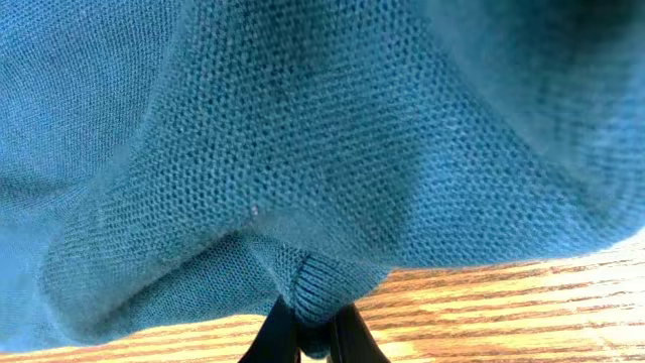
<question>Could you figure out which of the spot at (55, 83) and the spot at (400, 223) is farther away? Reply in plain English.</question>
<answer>The spot at (55, 83) is the farther one.</answer>
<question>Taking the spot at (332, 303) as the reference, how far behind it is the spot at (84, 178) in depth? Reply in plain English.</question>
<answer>The gap is 1.4 in.</answer>
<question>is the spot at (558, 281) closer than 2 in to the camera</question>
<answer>no</answer>
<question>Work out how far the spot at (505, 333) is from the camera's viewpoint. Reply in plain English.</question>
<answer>Close to 3.6 in.</answer>
